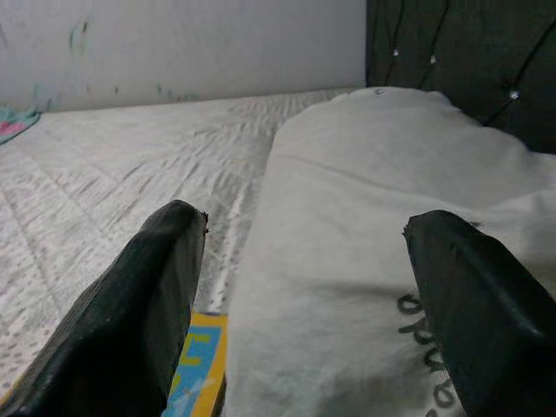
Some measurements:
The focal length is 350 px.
estimated depth of the point at (x=37, y=207) ... 67.0 cm
camera depth of the point at (x=526, y=48) ... 40.5 cm
larger camera distance the point at (x=58, y=146) or the point at (x=296, y=340) ... the point at (x=58, y=146)
more distant: the point at (x=258, y=400) or the point at (x=345, y=199) ... the point at (x=345, y=199)
Euclidean distance the point at (x=345, y=199) to the point at (x=526, y=48) ... 31.0 cm
camera depth of the point at (x=158, y=215) ... 8.7 cm
